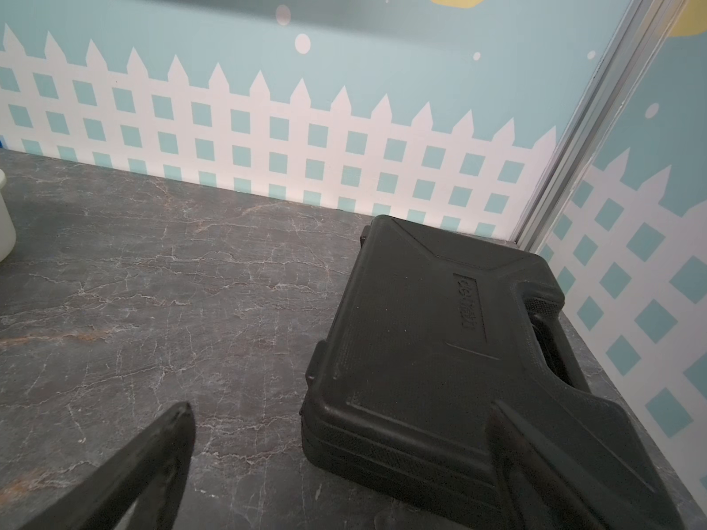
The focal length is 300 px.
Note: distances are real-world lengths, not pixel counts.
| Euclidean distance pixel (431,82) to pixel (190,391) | 44.1 centimeters. |
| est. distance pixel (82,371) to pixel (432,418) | 24.3 centimeters. |
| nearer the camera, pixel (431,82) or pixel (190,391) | Pixel (190,391). |
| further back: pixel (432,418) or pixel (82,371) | Pixel (82,371). |
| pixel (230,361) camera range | 23.7 centimeters. |
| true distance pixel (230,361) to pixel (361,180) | 34.0 centimeters. |
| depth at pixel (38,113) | 44.6 centimeters. |
